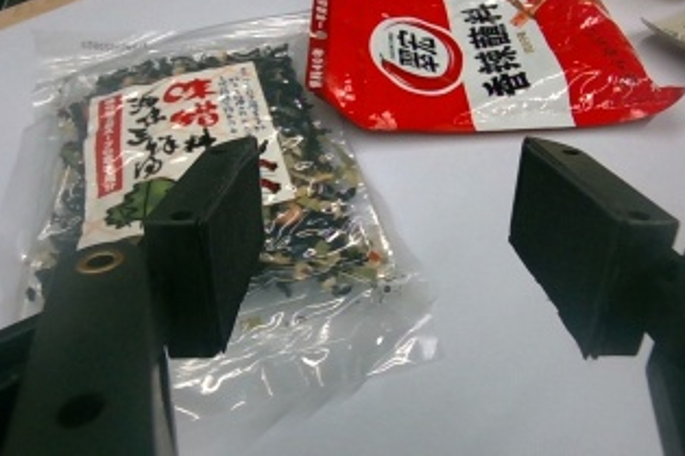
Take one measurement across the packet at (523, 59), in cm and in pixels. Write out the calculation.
Physical size ~ 20.2 cm
Edges: (311, 47), (642, 67)
Size in the image = sqrt((642 - 311)**2 + (67 - 47)**2) = 332 px
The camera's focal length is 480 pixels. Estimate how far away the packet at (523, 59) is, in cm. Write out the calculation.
Depth = focal length * physical size / size in the image = 480 * 20.2 / 332 = 29.2 cm
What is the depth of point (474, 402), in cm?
18.7
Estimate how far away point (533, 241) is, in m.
0.103
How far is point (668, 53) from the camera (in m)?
0.321
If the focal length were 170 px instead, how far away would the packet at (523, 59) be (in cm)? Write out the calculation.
Depth = focal length * physical size / size in the image = 170 * 20.2 / 332 = 10.3 cm
